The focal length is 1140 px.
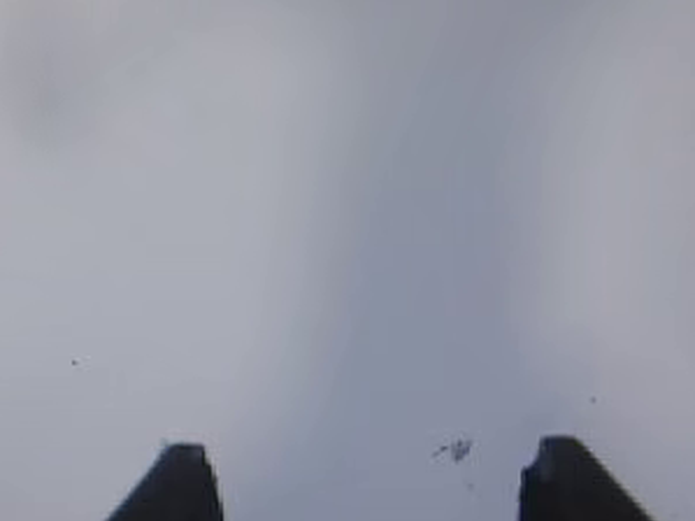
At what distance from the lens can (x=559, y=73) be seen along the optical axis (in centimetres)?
24.7

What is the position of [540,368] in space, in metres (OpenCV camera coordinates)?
(0.045, 0.025, 0.265)

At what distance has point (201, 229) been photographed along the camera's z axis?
10.51 inches

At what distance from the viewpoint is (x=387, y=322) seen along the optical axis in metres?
0.27

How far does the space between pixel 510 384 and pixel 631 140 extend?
6.3 centimetres

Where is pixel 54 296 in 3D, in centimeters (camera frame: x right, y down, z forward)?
(-7.0, 0.9, 27.6)

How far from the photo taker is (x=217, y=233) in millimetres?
267

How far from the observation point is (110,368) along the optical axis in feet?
0.92

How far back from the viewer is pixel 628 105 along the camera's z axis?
24.7 cm

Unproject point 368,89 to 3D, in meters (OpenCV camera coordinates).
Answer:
(0.005, -0.038, 0.253)

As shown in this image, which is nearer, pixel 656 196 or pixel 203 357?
pixel 656 196

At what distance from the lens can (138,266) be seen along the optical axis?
0.27 meters

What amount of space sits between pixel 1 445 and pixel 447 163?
0.435 feet

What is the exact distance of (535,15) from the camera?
0.24m

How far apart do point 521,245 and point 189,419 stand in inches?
3.61

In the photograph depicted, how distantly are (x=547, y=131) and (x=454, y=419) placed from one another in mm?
72

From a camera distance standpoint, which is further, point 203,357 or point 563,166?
point 203,357

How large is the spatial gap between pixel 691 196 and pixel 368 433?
0.09 metres

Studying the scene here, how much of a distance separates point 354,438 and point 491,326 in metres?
0.04

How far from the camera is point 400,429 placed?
27.4cm
